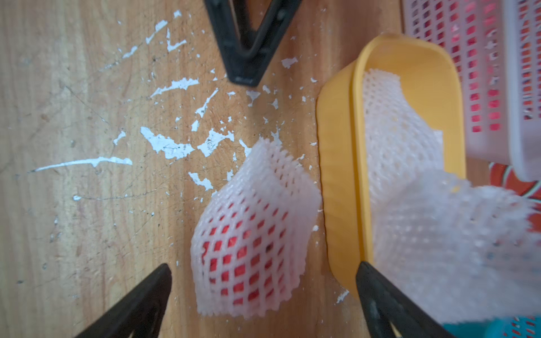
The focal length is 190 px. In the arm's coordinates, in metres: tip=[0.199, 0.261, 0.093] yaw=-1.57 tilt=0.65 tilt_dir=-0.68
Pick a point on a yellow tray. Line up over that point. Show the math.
Yellow tray: pixel (403, 55)
Spot straight below the gripper: (227, 228)
Gap right in the picture ≈ 0.165 m
Gap up in the picture ≈ 0.158 m
Picture right, in the arm's axes = (cos(yaw), sin(yaw)) = (cos(-1.57), sin(-1.57)) = (0.001, -1.000)
Picture up, in the arm's axes = (-sin(yaw), cos(yaw)) = (1.000, 0.001)
Move = gap right · picture right + gap up · picture up = 0.165 · (0.001, -1.000) + 0.158 · (1.000, 0.001) = (0.158, -0.165) m
Goal = tip + move = (0.199, 0.261) + (0.158, -0.165) = (0.357, 0.096) m
Distance to move = √(0.158² + (-0.165)²) = 0.228 m
Already lined up (within 0.02 m)? 0.228 ≥ 0.02, so no
